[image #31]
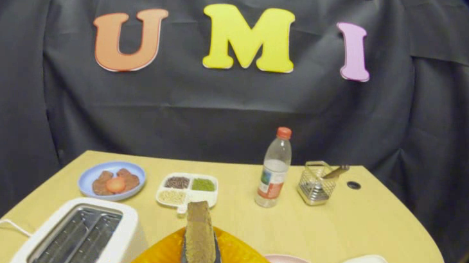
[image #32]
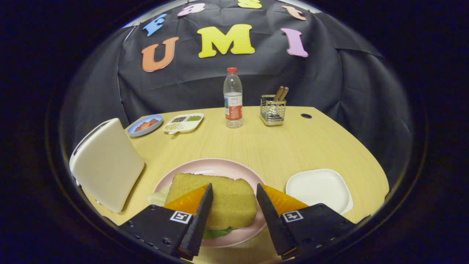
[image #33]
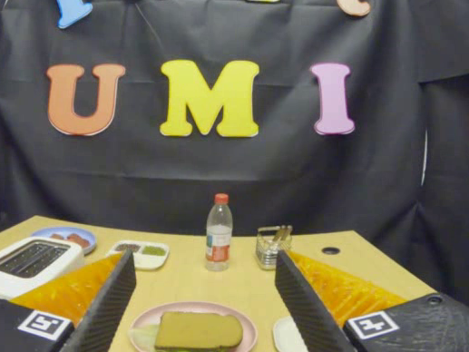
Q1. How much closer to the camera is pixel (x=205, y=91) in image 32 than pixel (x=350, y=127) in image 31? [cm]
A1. 16.8 centimeters

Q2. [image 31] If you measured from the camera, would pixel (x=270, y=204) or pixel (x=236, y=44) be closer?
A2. pixel (x=270, y=204)

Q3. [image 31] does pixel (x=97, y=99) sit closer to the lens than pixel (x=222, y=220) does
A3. no

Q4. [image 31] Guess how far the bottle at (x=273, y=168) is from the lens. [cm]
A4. approx. 47.3 centimeters

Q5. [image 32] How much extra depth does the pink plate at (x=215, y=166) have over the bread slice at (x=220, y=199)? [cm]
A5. approx. 11.5 centimeters

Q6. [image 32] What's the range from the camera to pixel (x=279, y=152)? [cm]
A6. approx. 29.1 centimeters

